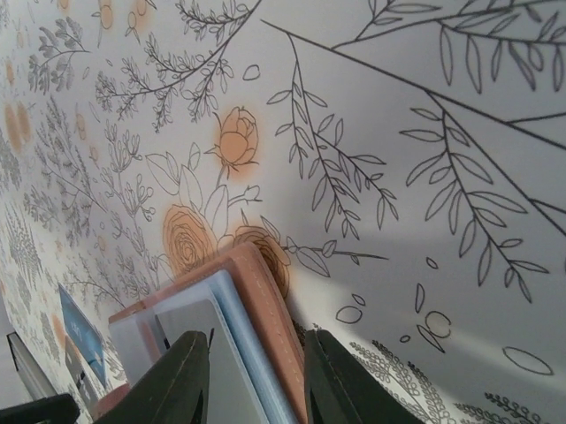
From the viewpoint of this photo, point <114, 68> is 158 millimeters away.
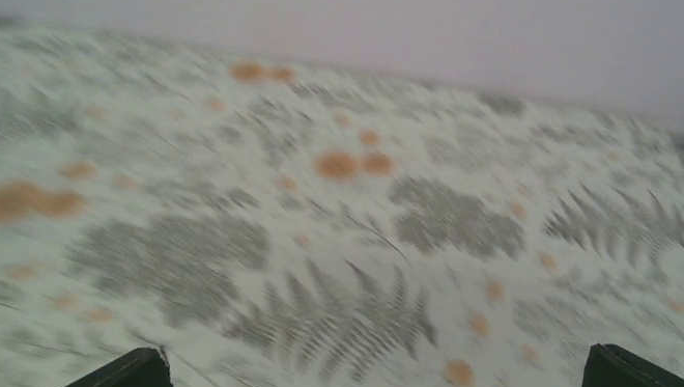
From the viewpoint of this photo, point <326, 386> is 295 millimeters away.
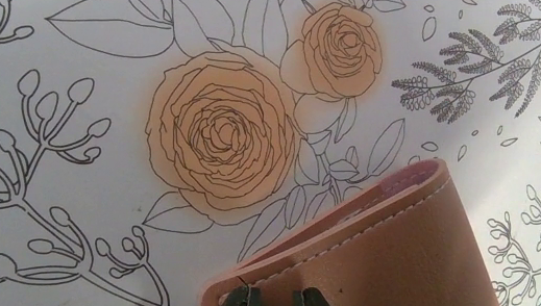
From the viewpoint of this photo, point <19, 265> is 88 millimeters away.
